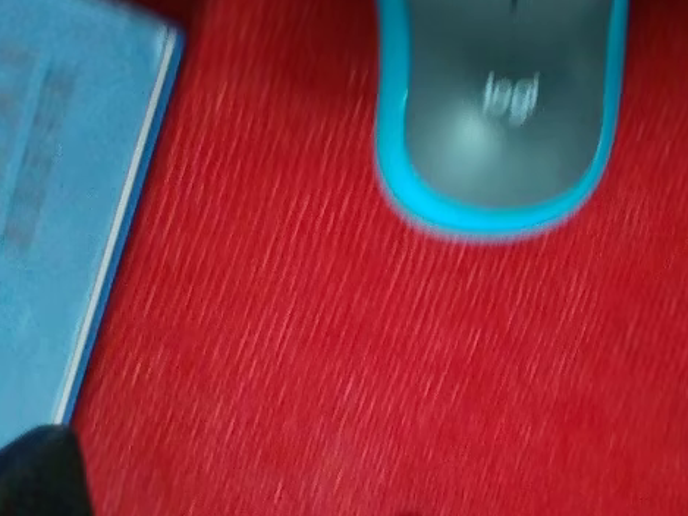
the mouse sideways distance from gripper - Right 13 mm
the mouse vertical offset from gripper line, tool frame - Up 44 mm
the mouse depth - 179 mm
